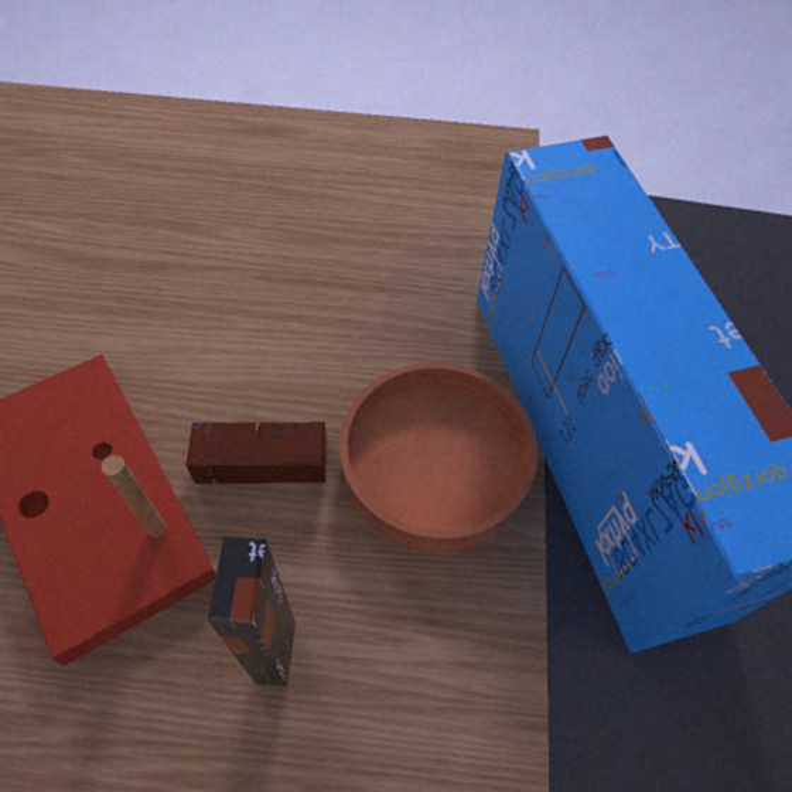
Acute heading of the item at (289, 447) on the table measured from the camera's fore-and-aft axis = 86°
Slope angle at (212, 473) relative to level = 90°
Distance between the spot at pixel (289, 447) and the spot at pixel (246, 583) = 9.9cm
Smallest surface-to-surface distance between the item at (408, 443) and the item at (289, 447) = 0.6cm
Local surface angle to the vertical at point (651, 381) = 90°
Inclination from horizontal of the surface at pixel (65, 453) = 0°
